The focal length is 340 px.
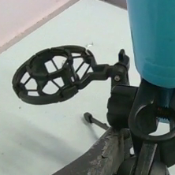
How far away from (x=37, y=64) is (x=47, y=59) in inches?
0.72

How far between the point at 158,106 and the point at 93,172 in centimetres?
4.7

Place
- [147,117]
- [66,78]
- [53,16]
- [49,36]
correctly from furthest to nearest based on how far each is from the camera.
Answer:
[53,16], [49,36], [66,78], [147,117]

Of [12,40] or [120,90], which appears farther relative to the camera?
[12,40]

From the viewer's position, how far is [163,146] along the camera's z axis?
0.12 m

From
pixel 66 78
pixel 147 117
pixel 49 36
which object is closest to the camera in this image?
pixel 147 117

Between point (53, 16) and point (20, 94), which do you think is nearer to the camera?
point (20, 94)

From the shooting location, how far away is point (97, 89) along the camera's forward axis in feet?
2.08

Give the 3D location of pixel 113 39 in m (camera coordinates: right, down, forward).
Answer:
(0.056, -0.104, 0.736)

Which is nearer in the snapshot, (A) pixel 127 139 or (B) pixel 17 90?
(A) pixel 127 139

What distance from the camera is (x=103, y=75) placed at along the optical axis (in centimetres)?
38.4

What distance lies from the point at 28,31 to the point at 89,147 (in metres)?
0.35

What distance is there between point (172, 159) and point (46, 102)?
275mm

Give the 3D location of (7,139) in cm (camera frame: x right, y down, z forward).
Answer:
(-12.1, 8.2, 58.2)

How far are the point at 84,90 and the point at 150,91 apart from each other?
50.8 centimetres

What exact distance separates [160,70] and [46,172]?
17.12 inches

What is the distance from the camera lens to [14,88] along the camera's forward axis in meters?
0.41

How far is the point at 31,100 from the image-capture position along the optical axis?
39.7 cm

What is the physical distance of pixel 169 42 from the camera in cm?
11.2

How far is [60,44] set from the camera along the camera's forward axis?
738 millimetres

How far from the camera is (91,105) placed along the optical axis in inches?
23.98

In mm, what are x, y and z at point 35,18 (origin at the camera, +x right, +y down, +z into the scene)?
(-110, -156, 819)

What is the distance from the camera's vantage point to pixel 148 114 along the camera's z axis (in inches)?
5.07
